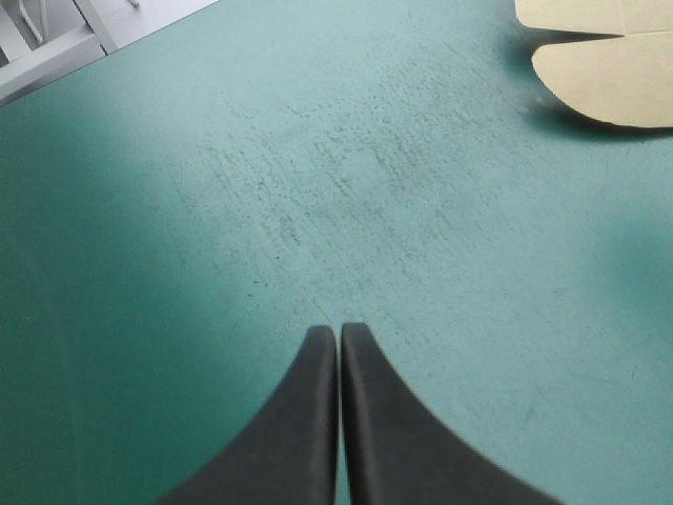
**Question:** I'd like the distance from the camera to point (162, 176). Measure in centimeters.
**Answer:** Looks like 56.4 cm.

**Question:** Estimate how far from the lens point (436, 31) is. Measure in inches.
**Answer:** That's 24.7 in.

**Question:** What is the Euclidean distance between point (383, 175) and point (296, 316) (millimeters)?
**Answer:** They're about 169 mm apart.

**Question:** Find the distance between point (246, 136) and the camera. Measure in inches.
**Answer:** Roughly 22.8 in from the viewpoint.

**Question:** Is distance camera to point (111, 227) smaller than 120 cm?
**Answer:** Yes.

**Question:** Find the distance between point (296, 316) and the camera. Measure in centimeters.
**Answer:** I'd say 44.8 cm.

